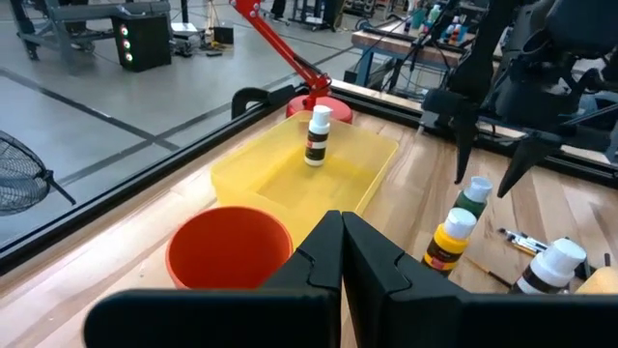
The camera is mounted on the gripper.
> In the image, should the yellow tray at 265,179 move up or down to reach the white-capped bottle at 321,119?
up
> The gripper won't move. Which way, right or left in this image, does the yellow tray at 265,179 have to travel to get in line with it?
right
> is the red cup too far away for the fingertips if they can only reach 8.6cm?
yes
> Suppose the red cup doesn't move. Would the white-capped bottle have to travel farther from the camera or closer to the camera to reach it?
closer
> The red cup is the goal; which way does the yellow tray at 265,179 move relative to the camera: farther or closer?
closer
